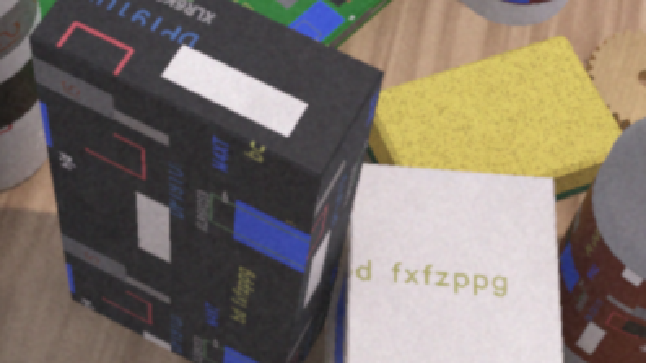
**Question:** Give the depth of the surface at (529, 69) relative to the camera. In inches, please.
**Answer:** Around 21.1 in.

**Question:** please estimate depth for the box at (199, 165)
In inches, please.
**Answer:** Around 14.4 in.

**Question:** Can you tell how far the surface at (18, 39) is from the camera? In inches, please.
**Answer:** Around 17.6 in.

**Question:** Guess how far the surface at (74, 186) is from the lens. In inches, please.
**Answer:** Around 16.4 in.

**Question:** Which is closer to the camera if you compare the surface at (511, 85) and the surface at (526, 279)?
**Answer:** The surface at (526, 279).

